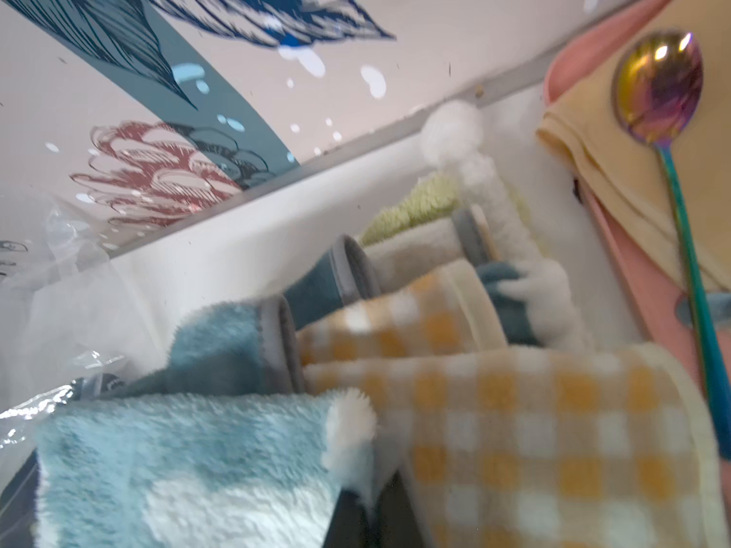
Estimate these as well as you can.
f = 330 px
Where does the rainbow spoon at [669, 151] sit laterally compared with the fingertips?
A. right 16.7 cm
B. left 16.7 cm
A

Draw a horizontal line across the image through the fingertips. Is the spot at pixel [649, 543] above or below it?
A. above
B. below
B

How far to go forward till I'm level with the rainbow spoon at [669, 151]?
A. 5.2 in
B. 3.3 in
A

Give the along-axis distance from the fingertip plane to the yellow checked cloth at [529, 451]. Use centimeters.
1.0 cm

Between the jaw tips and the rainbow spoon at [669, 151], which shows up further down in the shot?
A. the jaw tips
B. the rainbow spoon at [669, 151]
A

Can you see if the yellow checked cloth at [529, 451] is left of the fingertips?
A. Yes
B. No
B

